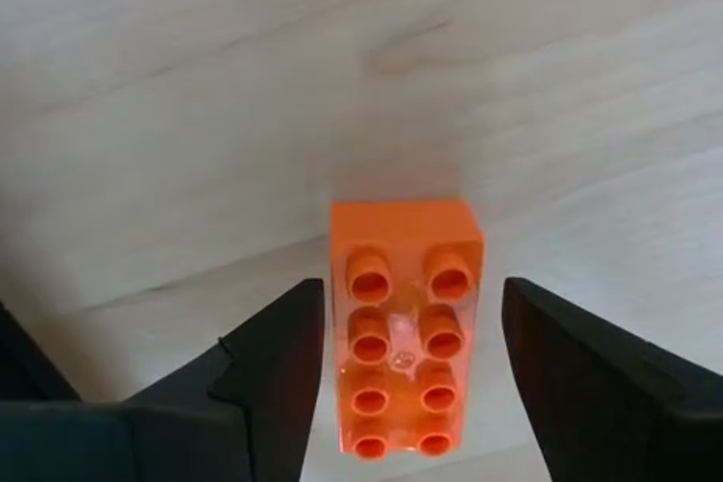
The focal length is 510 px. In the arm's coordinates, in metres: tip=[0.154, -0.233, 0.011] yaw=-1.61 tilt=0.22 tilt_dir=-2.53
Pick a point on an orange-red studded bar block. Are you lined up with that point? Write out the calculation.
Orange-red studded bar block: at (407, 245)
Spot straight below the gripper: (404, 301)
Error right in the picture: about -0.002 m
Error up in the picture: about 0.019 m
Picture right, in the arm's axes = (cos(yaw), sin(yaw)) = (cos(-1.61), sin(-1.61)) = (-0.039, -0.999)
Picture up, in the arm's axes = (-sin(yaw), cos(yaw)) = (0.999, -0.039)
Move = error right * picture right + error up * picture up = -0.002 * (-0.039, -0.999) + 0.019 * (0.999, -0.039) = (0.019, 0.001) m
Target = tip + move = (0.154, -0.233) + (0.019, 0.001) = (0.173, -0.232) m
Distance to move = sqrt(0.019^2 + 0.001^2) = 0.019 m
Lined up (within 0.02 m)? 0.019 < 0.02, so yes
